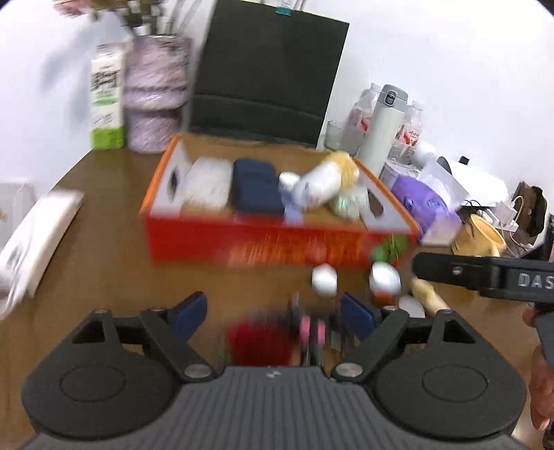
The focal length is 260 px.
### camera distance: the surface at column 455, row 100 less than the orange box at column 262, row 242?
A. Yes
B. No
B.

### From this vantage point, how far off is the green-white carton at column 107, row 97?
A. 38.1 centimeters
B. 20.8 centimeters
A.

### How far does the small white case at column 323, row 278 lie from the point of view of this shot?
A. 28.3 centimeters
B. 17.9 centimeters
A.

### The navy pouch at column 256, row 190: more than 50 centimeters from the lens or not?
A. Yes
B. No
B.

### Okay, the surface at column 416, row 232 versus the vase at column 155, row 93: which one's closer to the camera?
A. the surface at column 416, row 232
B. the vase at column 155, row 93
A.

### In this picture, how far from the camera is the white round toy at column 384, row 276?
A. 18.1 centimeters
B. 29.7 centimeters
B.

